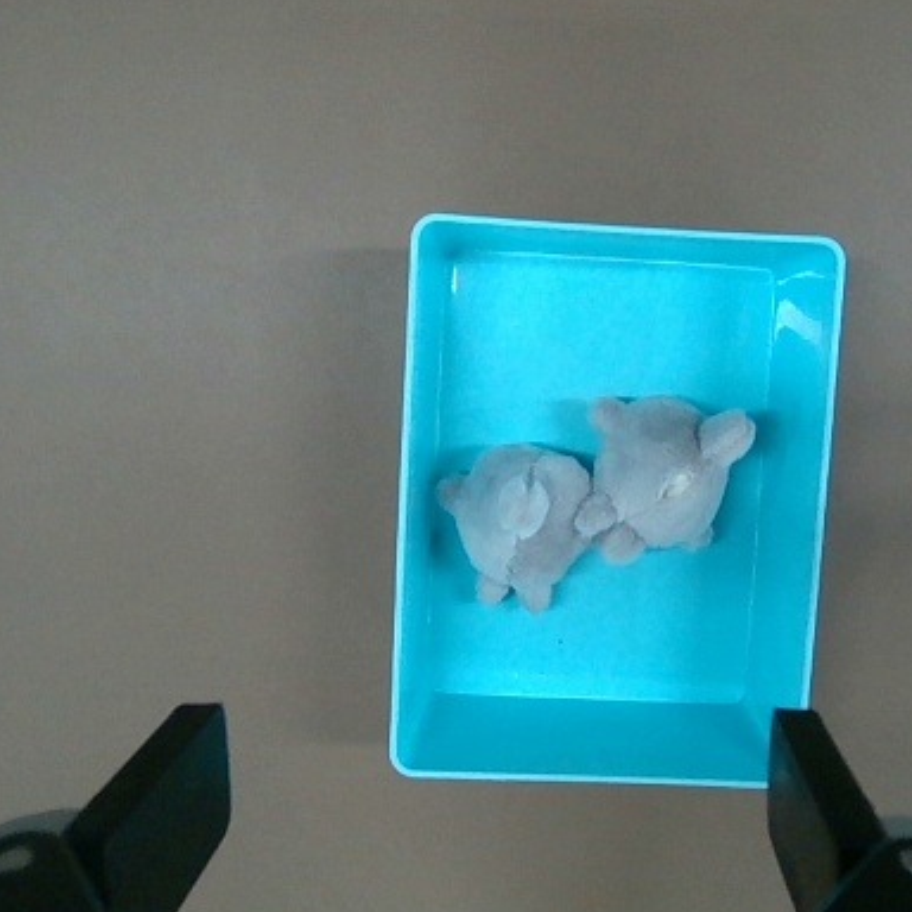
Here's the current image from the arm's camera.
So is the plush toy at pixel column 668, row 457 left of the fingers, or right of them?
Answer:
right
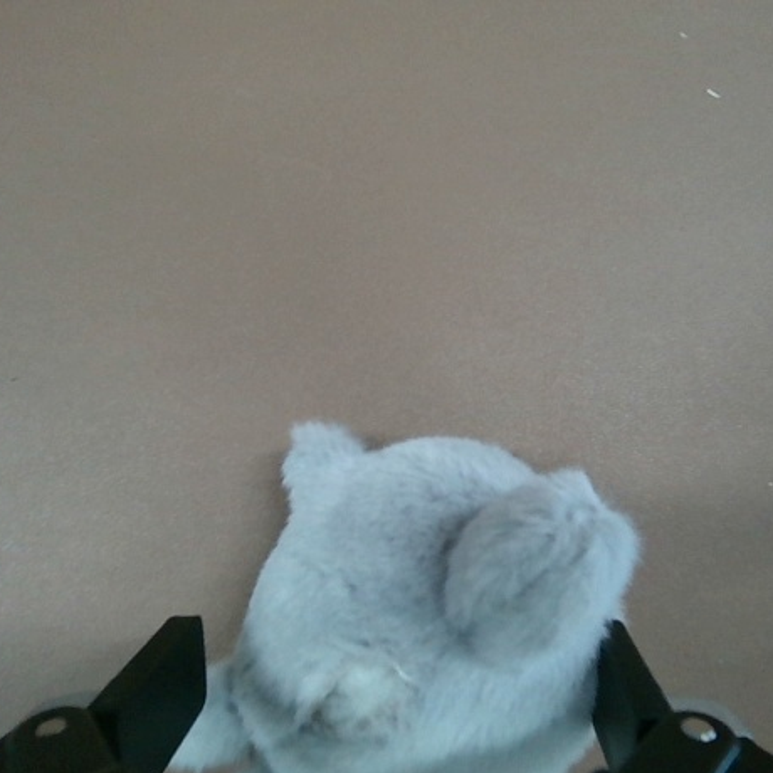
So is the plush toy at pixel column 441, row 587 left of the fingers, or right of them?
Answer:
right
